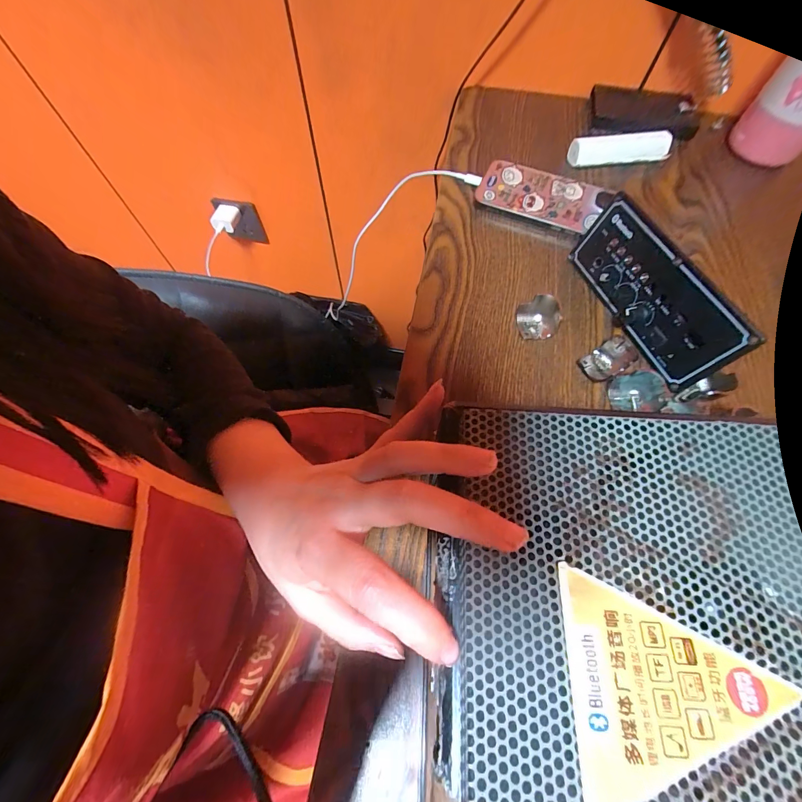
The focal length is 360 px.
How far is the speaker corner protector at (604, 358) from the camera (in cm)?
27.2
